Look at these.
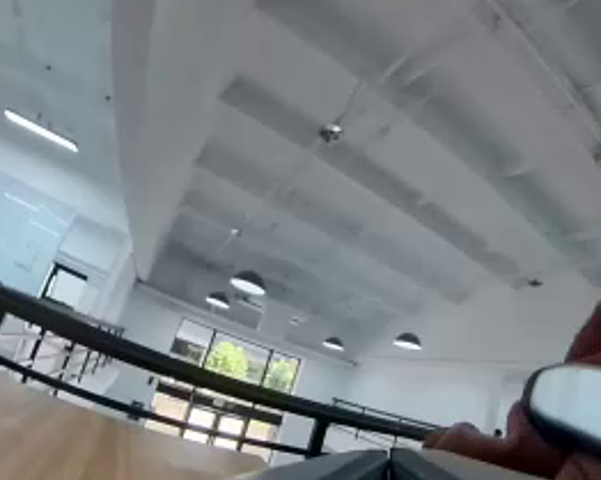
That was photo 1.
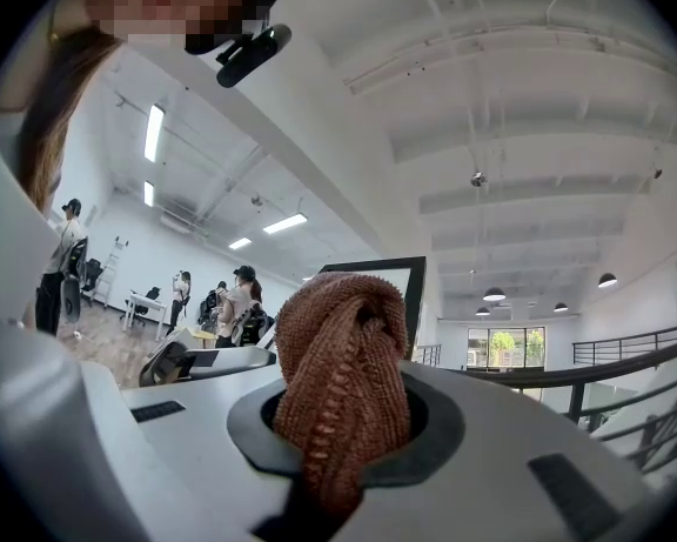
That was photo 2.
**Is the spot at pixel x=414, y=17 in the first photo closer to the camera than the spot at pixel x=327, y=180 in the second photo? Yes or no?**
No.

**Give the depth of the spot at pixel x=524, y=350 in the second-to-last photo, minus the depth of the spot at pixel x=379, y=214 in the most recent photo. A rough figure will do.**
10 feet.

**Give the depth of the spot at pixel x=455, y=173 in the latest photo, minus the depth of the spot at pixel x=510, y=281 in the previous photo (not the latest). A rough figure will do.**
-8 feet.

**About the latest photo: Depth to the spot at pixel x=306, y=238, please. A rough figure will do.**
18 feet.

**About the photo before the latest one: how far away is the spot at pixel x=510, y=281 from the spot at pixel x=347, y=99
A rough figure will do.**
13 feet.

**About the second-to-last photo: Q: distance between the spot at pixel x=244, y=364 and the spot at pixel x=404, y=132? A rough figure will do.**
22 feet.

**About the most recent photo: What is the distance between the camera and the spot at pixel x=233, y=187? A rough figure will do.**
12 feet.

